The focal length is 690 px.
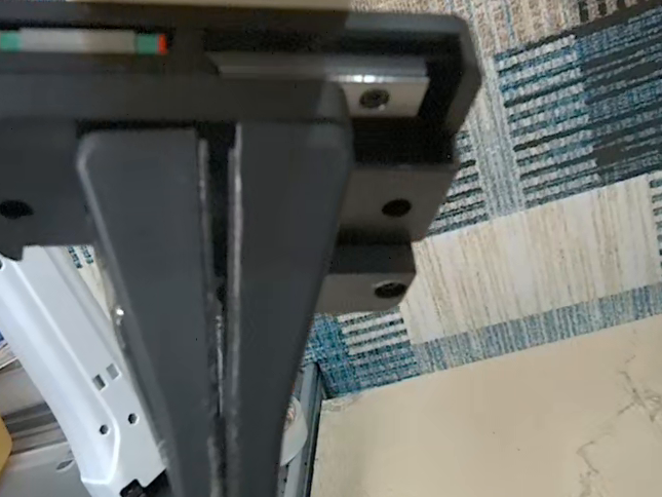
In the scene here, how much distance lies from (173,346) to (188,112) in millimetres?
37

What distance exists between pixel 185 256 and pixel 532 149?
23.77 inches

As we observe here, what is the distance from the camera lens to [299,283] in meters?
0.11

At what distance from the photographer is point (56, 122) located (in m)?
0.12

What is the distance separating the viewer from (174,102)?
0.386 feet

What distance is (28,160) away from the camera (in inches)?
4.82

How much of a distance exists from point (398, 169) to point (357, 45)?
0.03m

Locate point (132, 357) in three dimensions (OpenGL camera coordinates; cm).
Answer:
(-3.2, -1.7, -10.9)

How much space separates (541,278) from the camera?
0.72 m

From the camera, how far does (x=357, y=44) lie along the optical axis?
13.5 centimetres

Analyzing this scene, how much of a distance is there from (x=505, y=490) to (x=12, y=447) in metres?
0.62

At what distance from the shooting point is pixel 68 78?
11.5 centimetres

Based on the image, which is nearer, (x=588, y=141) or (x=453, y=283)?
(x=588, y=141)

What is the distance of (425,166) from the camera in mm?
148

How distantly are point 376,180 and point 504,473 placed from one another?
0.45 metres

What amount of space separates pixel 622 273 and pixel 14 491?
0.69m

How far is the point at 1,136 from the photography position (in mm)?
116

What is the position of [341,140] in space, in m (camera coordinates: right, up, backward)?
(0.001, 0.017, -0.120)

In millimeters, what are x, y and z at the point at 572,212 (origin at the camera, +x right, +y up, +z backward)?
(228, 30, -690)
